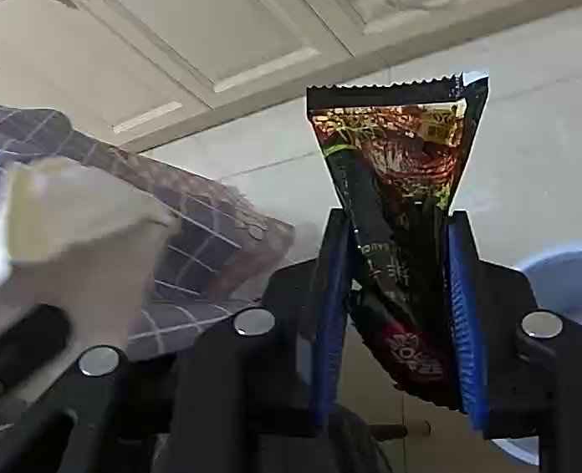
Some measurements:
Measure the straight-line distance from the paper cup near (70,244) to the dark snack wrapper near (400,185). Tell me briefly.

approx 10.4 cm

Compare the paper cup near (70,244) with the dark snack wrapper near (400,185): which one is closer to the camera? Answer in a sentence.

The dark snack wrapper is closer to the camera.

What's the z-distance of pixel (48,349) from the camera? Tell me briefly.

About 16.7 cm.

